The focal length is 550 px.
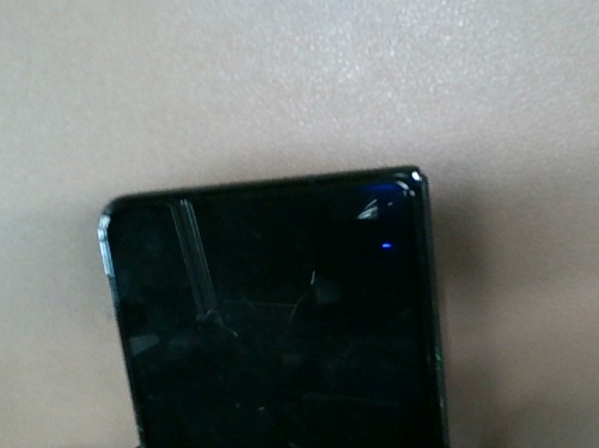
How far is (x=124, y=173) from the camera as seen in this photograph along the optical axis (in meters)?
0.13

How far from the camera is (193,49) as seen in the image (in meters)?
0.12

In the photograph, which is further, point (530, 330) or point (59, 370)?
point (59, 370)

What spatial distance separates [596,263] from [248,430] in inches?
3.35

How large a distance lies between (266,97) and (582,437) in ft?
0.35

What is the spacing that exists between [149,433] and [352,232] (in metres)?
0.06

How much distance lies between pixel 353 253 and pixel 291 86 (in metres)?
0.04

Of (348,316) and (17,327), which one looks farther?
(17,327)

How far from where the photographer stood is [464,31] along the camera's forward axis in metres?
0.11

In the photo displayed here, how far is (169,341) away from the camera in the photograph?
11.7 centimetres

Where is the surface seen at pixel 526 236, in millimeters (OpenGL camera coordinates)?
(50, -3, -116)

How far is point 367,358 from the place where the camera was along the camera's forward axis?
111 mm

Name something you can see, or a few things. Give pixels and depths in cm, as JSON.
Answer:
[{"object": "slab", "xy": [279, 368], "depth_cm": 11.4}]

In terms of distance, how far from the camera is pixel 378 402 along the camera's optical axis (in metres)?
0.11

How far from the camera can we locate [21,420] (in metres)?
0.14

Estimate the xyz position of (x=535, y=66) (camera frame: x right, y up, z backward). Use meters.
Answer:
(0.049, 0.033, -0.111)

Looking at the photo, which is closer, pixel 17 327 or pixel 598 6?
pixel 598 6

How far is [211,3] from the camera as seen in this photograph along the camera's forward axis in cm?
12.0
